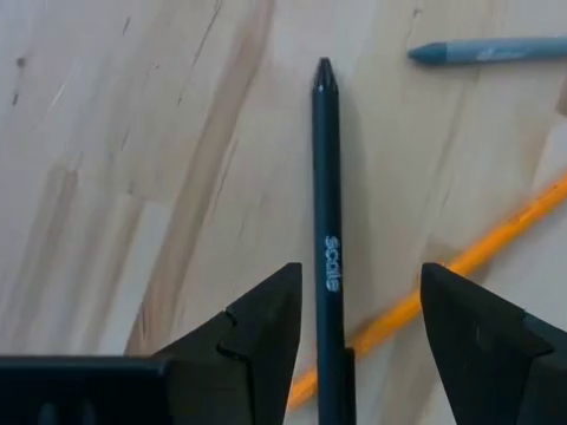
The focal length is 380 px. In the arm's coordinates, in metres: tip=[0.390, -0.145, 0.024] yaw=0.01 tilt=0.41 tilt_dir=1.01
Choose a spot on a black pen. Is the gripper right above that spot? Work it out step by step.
Black pen: at (328, 224)
Spot straight below the gripper: (343, 268)
Offset right in the image ~ -0.006 m
Offset up in the image ~ 0.016 m
Image right, in the arm's axes = (cos(yaw), sin(yaw)) = (cos(0.01), sin(0.01)) = (1.000, 0.010)
Image up, in the arm's axes = (-sin(yaw), cos(yaw)) = (-0.010, 1.000)
Move = offset right * image right + offset up * image up = -0.006 * (1.000, 0.010) + 0.016 * (-0.010, 1.000) = (-0.006, 0.016) m
Target = tip + move = (0.390, -0.145) + (-0.006, 0.016) = (0.384, -0.129) m
Length of the move = sqrt((-0.006)**2 + 0.016**2) = 0.017 m
Lined up (within 0.02 m)? 0.017 < 0.02, so yes
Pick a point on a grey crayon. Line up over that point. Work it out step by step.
Grey crayon: at (506, 50)
Spot straight below the gripper: (343, 268)
Offset right in the image ~ 0.068 m
Offset up in the image ~ 0.085 m
Image right, in the arm's axes = (cos(yaw), sin(yaw)) = (cos(0.01), sin(0.01)) = (1.000, 0.010)
Image up, in the arm's axes = (-sin(yaw), cos(yaw)) = (-0.010, 1.000)
Move = offset right * image right + offset up * image up = 0.068 * (1.000, 0.010) + 0.085 * (-0.010, 1.000) = (0.067, 0.086) m
Target = tip + move = (0.390, -0.145) + (0.067, 0.086) = (0.457, -0.059) m
Length of the move = sqrt(0.067**2 + 0.086**2) = 0.109 m
Lined up to begin with (within 0.02 m)? 0.109 >= 0.02, so no
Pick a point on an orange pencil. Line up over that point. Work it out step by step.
Orange pencil: at (509, 222)
Spot straight below the gripper: (343, 268)
Offset right in the image ~ 0.072 m
Offset up in the image ~ 0.016 m
Image right, in the arm's axes = (cos(yaw), sin(yaw)) = (cos(0.01), sin(0.01)) = (1.000, 0.010)
Image up, in the arm's axes = (-sin(yaw), cos(yaw)) = (-0.010, 1.000)
Move = offset right * image right + offset up * image up = 0.072 * (1.000, 0.010) + 0.016 * (-0.010, 1.000) = (0.072, 0.017) m
Target = tip + move = (0.390, -0.145) + (0.072, 0.017) = (0.462, -0.128) m
Length of the move = sqrt(0.072**2 + 0.017**2) = 0.074 m
Lined up to begin with (within 0.02 m)? 0.074 >= 0.02, so no
